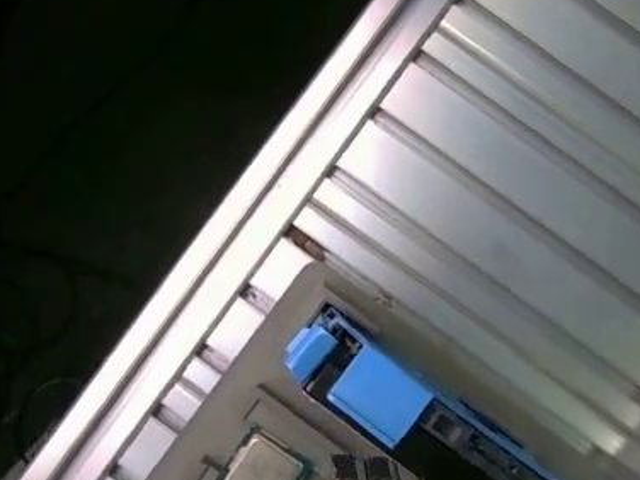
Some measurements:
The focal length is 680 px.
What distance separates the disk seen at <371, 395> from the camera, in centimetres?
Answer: roughly 20.3 cm
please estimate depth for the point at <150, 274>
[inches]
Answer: roughly 46.5 in
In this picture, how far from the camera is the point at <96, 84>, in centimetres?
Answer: roughly 119.4 cm
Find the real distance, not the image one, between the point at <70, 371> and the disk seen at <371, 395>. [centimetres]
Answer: roughly 109.1 cm
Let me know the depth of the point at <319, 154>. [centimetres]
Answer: roughly 36.6 cm
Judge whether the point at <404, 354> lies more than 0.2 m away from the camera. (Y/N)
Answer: Y
